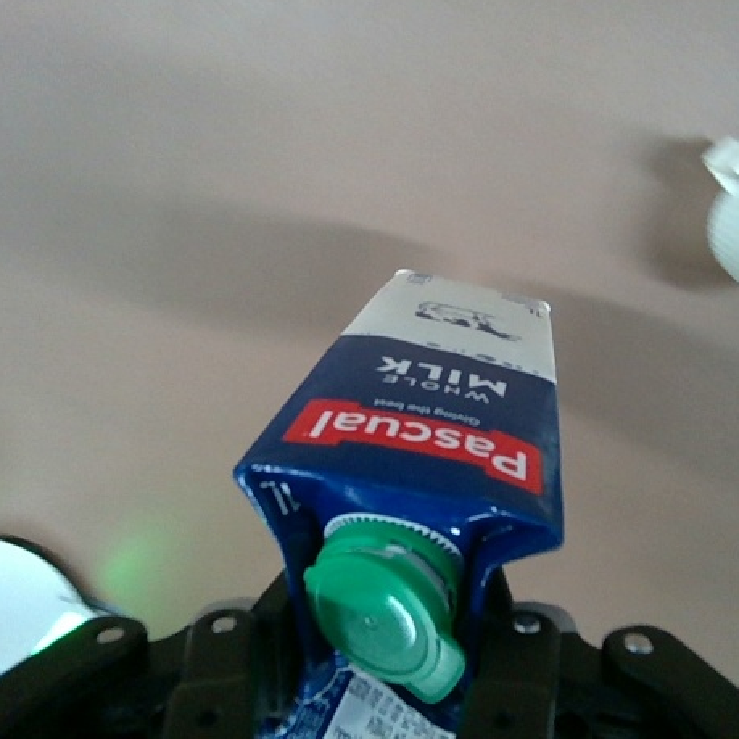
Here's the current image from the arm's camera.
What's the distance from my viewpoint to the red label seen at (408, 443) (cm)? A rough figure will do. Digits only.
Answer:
12
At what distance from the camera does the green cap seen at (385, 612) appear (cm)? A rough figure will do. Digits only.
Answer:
11
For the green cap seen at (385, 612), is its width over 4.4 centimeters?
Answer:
no
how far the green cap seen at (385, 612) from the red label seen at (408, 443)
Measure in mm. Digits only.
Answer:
31
